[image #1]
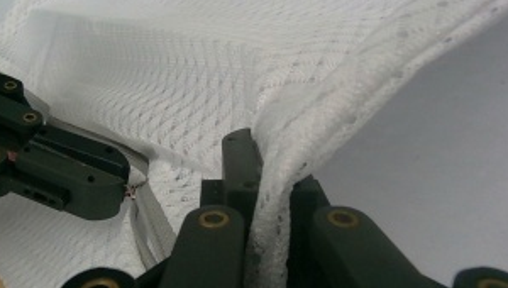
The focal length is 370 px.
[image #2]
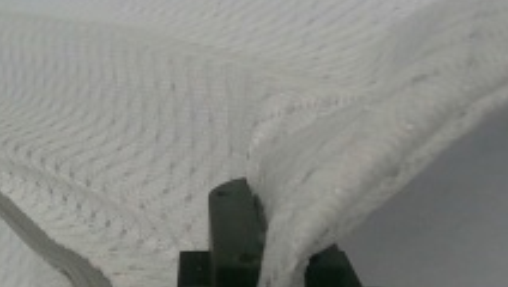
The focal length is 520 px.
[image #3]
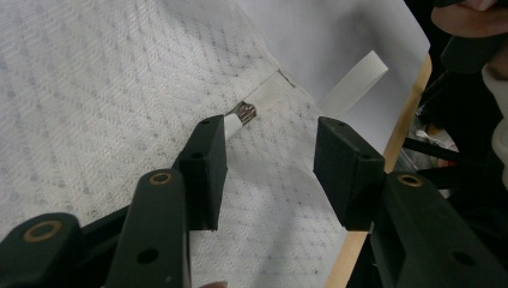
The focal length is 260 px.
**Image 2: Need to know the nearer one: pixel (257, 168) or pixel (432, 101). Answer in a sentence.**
The closer one is pixel (432, 101).

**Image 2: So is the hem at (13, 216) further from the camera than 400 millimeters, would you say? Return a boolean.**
False

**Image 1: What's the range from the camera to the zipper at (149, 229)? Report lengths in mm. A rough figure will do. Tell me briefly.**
Roughly 155 millimeters from the viewpoint.

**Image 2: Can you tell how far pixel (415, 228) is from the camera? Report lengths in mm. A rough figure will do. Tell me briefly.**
Looks like 139 millimeters.

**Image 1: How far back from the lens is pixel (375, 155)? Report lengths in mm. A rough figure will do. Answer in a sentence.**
It's roughly 134 millimeters from the lens.

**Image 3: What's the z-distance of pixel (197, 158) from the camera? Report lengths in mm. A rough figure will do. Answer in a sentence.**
Its depth is about 78 millimeters.

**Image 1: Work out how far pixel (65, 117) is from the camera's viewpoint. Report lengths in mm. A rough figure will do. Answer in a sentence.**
It's roughly 216 millimeters from the lens.

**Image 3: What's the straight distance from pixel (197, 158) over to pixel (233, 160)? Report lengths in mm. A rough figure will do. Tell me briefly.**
40 millimeters or so.

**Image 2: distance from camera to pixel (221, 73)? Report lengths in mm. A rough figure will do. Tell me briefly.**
Looks like 179 millimeters.

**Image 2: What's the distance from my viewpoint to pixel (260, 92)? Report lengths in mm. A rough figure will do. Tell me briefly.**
About 169 millimeters.

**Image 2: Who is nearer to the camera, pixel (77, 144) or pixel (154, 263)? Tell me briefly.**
Pixel (154, 263).

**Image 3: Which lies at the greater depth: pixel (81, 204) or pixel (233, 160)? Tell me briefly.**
Farther: pixel (233, 160)

